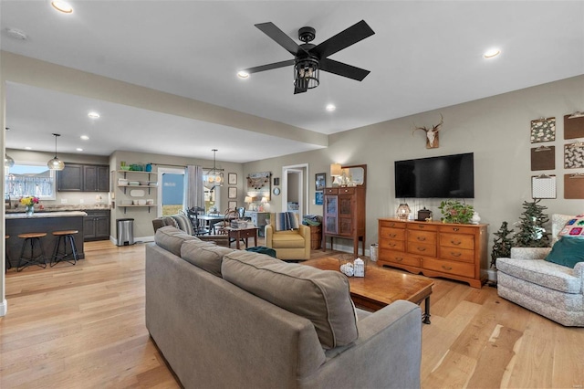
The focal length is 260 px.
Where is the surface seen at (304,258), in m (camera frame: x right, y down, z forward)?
(0.23, 1.21, 4.82)

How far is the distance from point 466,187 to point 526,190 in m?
0.68

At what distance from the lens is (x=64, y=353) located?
2.05 m

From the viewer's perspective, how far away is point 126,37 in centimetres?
241

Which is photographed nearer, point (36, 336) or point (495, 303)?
point (36, 336)

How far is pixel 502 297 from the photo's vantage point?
10.2 ft

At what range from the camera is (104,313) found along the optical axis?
2725mm

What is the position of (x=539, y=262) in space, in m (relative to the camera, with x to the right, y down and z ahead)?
(2.80, 0.77, 2.90)

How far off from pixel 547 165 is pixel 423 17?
2.77 meters

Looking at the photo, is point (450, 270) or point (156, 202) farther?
point (156, 202)

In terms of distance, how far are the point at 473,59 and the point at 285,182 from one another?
534 cm

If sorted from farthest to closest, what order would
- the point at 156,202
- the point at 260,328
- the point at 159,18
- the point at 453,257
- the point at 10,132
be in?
the point at 156,202, the point at 10,132, the point at 453,257, the point at 159,18, the point at 260,328

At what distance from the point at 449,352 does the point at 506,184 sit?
2818mm

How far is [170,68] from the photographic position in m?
2.98

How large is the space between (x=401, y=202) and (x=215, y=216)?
440cm

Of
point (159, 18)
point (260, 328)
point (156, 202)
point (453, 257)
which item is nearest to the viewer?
point (260, 328)

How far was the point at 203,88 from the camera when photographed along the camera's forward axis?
3.54 metres

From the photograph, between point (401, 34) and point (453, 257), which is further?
point (453, 257)

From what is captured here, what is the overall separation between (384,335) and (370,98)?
11.6ft

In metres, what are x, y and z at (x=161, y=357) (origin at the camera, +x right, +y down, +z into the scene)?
(-1.02, 1.27, 2.01)

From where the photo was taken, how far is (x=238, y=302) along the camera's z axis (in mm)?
1087

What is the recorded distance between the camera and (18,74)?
2717mm

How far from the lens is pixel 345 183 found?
214 inches
